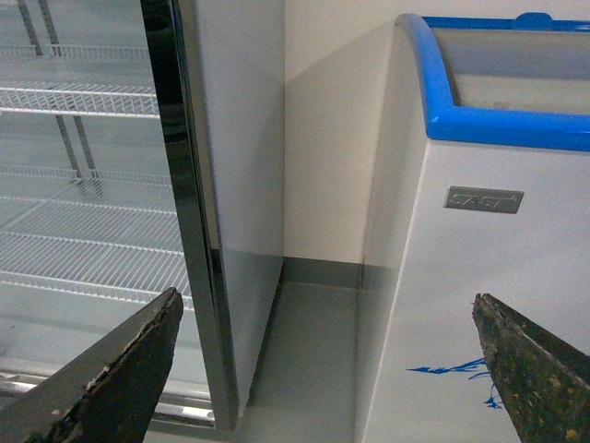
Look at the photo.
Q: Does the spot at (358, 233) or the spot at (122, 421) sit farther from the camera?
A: The spot at (358, 233)
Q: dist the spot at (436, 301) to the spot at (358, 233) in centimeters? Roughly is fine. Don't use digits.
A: Fifty-three centimetres
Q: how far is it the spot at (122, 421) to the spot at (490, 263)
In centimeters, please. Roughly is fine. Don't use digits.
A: Forty centimetres
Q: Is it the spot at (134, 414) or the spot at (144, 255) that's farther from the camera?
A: The spot at (144, 255)
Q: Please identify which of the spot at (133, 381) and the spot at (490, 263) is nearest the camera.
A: The spot at (133, 381)
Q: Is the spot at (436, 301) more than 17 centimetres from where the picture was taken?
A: Yep
